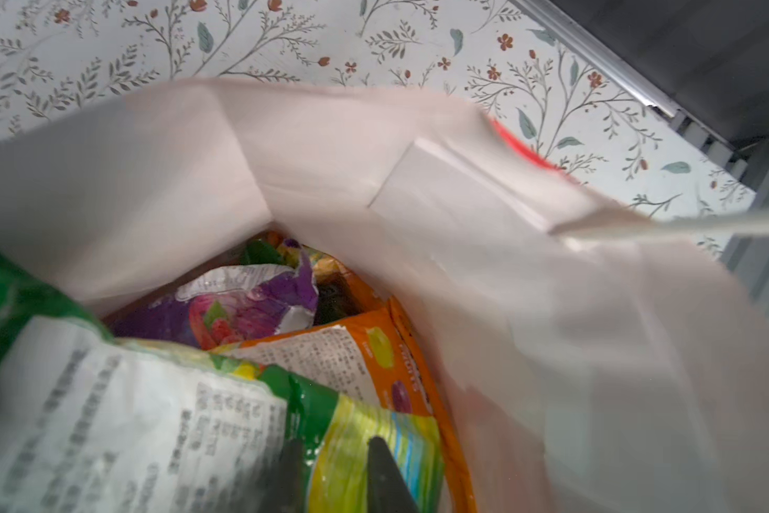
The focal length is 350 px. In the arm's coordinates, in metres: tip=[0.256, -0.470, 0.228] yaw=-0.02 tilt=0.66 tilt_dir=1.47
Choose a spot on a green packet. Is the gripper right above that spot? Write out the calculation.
Green packet: pixel (15, 477)
Where the gripper would land: (335, 456)
Error right in the picture ~ -0.059 m
Error up in the picture ~ 0.008 m, after correcting for the viewing angle (in raw pixels, the point is below the landing spot)
Picture right, in the arm's axes = (cos(yaw), sin(yaw)) = (cos(-0.02), sin(-0.02)) = (1.000, -0.020)
Picture up, in the arm's axes = (-sin(yaw), cos(yaw)) = (0.020, 1.000)
Move = error right * picture right + error up * picture up = -0.059 * (1.000, -0.020) + 0.008 * (0.020, 1.000) = (-0.059, 0.009) m
Goal = tip + move = (0.256, -0.470) + (-0.059, 0.009) = (0.197, -0.461) m
Length of the move = sqrt((-0.059)**2 + 0.009**2) = 0.060 m
Lined up (within 0.02 m)? 0.060 >= 0.02, so no
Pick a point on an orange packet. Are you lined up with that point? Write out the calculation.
Orange packet: pixel (330, 354)
Where the gripper would land: (335, 456)
Error right in the picture ~ 0.001 m
Error up in the picture ~ 0.023 m
Picture right, in the arm's axes = (cos(yaw), sin(yaw)) = (cos(-0.02), sin(-0.02)) = (1.000, -0.020)
Picture up, in the arm's axes = (-sin(yaw), cos(yaw)) = (0.020, 1.000)
Move = error right * picture right + error up * picture up = 0.001 * (1.000, -0.020) + 0.023 * (0.020, 1.000) = (0.001, 0.023) m
Goal = tip + move = (0.256, -0.470) + (0.001, 0.023) = (0.257, -0.447) m
Length of the move = sqrt(0.001**2 + 0.023**2) = 0.023 m
Lined up (within 0.02 m)? 0.023 >= 0.02, so no
